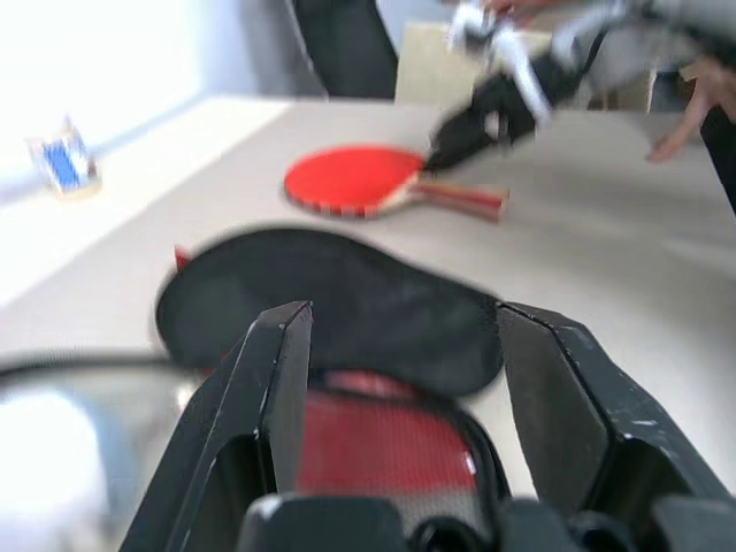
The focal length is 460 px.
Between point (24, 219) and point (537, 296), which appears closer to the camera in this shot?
point (537, 296)

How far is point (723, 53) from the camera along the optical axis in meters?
0.287

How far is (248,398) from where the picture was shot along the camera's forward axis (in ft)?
0.210

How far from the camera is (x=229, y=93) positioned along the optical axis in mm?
855

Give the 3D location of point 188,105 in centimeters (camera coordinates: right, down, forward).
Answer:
(-30.5, -29.5, 76.8)

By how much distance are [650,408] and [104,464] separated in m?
0.222

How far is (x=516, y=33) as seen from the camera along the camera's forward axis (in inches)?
12.89

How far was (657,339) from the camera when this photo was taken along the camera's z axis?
0.967ft

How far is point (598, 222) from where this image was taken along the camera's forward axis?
400 millimetres

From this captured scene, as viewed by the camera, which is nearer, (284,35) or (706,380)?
(706,380)

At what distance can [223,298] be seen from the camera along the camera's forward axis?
0.355 metres

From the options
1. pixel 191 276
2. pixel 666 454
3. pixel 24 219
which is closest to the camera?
pixel 666 454

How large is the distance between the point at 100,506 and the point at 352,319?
7.14 inches

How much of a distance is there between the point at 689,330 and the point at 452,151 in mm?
228

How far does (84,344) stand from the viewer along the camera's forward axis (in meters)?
0.331

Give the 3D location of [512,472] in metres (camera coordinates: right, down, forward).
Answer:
(0.075, 0.101, 0.234)

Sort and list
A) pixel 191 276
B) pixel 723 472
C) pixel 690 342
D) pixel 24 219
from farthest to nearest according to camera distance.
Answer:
pixel 24 219 > pixel 191 276 > pixel 690 342 > pixel 723 472

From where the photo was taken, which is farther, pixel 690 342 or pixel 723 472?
pixel 690 342

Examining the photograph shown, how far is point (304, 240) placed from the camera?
16.19 inches

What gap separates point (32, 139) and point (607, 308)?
1.878ft

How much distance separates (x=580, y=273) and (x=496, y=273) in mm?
64

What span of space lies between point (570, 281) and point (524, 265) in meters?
0.037

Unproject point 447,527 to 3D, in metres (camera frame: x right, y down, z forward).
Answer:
(0.010, 0.030, 0.055)
